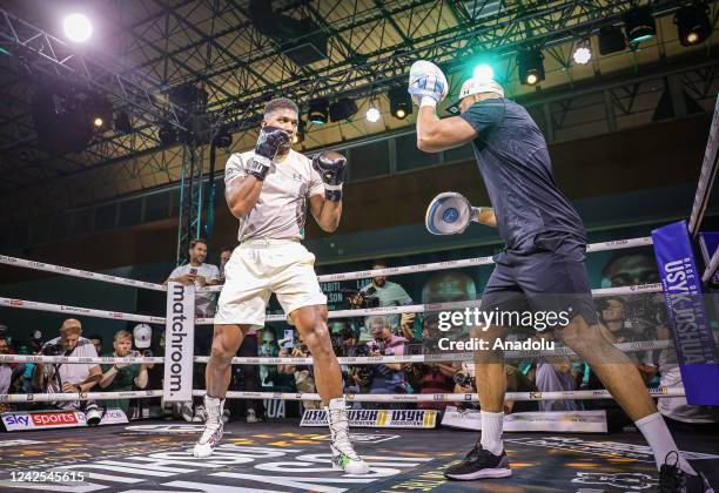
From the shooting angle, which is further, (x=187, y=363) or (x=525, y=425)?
(x=187, y=363)

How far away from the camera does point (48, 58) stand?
7633 mm

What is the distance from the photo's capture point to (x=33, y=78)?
27.0 ft

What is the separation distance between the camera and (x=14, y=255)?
17688 mm

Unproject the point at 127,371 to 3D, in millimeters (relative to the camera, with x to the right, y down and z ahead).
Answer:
(-2894, 1561, 6434)

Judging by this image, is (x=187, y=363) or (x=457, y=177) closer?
(x=187, y=363)

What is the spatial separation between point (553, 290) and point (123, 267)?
1426 centimetres

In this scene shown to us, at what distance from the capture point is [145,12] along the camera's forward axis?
10023mm

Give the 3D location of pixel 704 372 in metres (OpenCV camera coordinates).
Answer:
(1.73, 0.63, 2.59)

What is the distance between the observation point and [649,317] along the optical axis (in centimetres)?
392

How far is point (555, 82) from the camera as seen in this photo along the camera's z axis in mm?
11008

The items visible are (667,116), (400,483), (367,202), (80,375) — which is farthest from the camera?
(367,202)

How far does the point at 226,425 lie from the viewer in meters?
4.09

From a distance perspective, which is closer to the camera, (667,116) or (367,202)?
(667,116)

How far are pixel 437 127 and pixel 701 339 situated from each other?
1.87 metres

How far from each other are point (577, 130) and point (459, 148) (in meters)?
2.39

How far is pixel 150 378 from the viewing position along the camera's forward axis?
17.9 feet

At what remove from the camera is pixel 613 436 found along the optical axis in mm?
3002

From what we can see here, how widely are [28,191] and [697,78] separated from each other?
774 inches

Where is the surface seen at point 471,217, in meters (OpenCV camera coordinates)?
(0.51, -0.13, 2.36)

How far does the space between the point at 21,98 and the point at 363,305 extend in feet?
39.6

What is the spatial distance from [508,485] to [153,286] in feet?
10.7

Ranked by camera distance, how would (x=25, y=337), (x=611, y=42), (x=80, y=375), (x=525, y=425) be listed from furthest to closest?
(x=25, y=337), (x=611, y=42), (x=80, y=375), (x=525, y=425)
